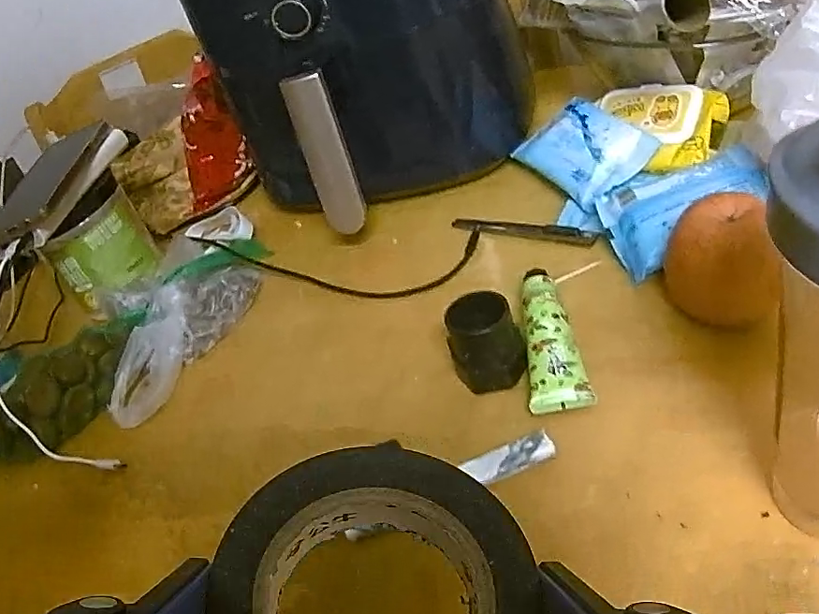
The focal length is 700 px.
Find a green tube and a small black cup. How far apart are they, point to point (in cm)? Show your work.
Green tube: pixel (557, 354), depth ~ 39.1 cm
Small black cup: pixel (484, 342), depth ~ 38.3 cm
Offset in the image plane ~ 4.4 cm
Depth offset = 39.1 - 38.3 = 0.8 cm
Straight-line distance = sqrt(offset in the image plane**2 + depth offset**2) = sqrt(4.4**2 + 0.8**2) = 4.5 cm
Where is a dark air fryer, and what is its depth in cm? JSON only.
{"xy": [374, 26], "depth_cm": 47.0}
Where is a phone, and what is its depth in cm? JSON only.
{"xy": [75, 185], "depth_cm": 54.3}
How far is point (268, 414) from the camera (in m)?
0.466
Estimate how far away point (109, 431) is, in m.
0.514
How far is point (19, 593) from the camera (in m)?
0.429
